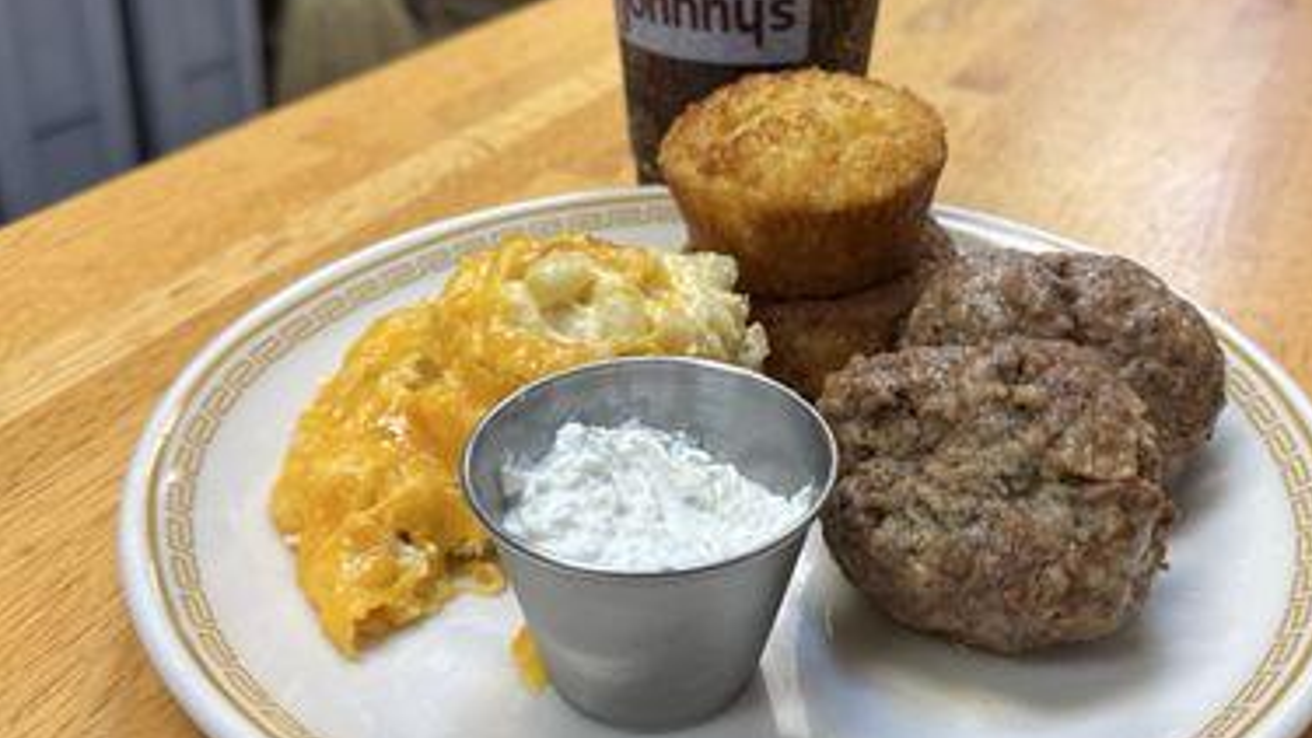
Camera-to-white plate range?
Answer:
380 mm.
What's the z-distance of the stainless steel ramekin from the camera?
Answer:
354 mm.
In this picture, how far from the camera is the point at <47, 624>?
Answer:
396 mm.
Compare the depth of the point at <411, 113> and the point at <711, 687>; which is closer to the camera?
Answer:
The point at <711, 687>.
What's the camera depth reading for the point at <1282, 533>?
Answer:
409 mm.
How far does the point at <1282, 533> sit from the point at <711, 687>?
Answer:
126 mm.
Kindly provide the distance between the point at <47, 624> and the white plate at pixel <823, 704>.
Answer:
157 mm.
